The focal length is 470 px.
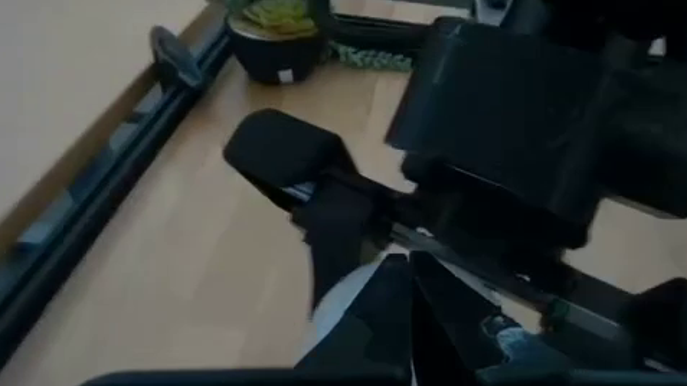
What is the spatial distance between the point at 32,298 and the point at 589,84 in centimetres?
31.3

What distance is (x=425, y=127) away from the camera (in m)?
0.11

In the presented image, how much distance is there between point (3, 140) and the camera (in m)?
0.41

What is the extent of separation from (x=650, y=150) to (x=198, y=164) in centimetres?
34.8

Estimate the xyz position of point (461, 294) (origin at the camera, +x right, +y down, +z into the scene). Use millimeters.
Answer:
(21, 18, 80)

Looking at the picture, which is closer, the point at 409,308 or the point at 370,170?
the point at 409,308

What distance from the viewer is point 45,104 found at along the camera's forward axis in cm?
44.4

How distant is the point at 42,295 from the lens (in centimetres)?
29.0

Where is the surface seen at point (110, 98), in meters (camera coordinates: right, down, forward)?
(-0.221, -0.090, 0.452)

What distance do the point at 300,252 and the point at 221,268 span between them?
0.05m

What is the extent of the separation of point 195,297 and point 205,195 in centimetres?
9.4

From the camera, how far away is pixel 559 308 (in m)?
0.13

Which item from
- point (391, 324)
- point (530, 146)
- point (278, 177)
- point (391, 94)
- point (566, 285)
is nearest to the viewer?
point (391, 324)

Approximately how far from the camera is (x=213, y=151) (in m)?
0.41

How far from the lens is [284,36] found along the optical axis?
440mm

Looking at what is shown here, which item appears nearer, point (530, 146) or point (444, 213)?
point (530, 146)

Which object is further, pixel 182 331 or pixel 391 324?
pixel 182 331

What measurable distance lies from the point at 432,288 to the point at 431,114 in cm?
4.7

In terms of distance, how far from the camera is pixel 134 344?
0.28 metres

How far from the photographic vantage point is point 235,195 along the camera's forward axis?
0.37 meters

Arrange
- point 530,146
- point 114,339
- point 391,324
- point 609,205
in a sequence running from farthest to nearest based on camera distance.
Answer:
point 609,205 > point 114,339 > point 530,146 > point 391,324

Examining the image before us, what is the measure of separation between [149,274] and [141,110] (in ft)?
0.69

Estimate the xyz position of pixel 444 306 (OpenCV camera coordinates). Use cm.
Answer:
(1.7, 1.9, 7.6)
